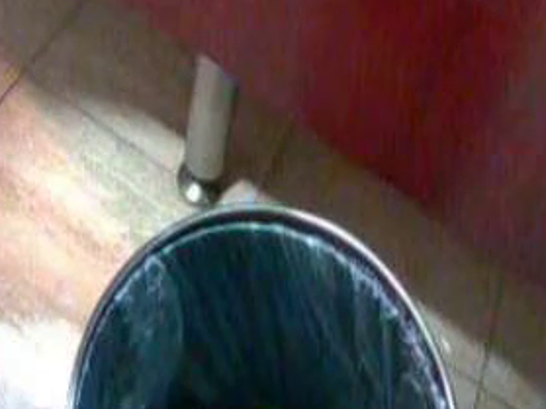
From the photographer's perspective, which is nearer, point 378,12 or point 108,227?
point 378,12

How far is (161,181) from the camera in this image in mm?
756

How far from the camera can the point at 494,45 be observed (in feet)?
1.471

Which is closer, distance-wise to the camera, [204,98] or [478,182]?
[478,182]

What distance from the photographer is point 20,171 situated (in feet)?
2.356

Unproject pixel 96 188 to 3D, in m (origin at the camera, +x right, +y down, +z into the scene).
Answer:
(-0.202, -0.013, 0.731)

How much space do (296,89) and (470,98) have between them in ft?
0.476

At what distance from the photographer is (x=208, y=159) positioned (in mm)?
715

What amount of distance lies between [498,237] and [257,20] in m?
0.238

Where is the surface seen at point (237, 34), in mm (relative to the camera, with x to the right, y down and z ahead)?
(-30, -107, 546)

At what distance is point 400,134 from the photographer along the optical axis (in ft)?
1.708

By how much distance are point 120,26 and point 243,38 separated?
0.360 meters

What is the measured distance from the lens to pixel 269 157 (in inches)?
31.10

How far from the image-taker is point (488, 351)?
0.732 metres

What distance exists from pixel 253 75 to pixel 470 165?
0.191 m

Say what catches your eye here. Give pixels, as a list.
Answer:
- bin (141, 294)

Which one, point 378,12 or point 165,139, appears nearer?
point 378,12

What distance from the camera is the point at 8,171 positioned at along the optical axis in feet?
2.341
